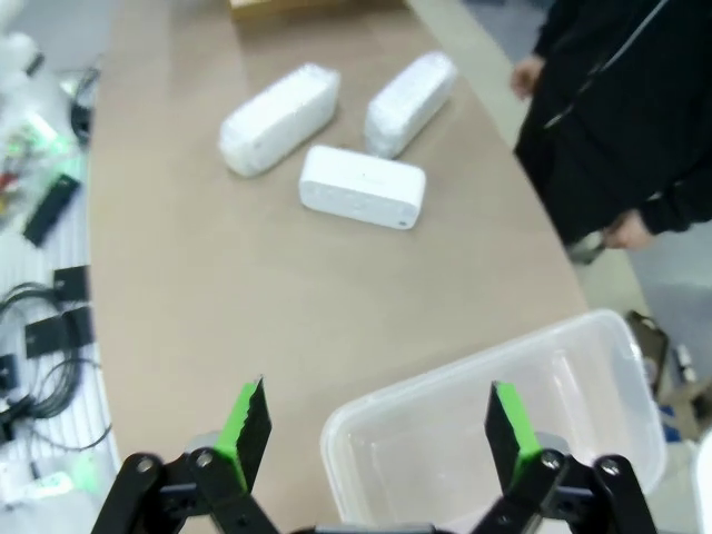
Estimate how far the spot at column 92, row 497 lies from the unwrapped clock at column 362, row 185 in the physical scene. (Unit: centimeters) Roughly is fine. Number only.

58

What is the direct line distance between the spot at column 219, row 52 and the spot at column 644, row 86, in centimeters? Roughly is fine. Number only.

66

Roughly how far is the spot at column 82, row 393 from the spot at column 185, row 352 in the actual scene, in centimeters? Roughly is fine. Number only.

28

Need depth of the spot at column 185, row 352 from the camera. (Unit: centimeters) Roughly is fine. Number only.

41

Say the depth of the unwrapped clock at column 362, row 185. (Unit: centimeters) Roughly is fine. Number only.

42

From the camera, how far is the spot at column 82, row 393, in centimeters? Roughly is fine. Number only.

51

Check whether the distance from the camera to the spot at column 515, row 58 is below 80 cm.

no

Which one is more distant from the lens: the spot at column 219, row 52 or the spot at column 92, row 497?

spot at column 219, row 52

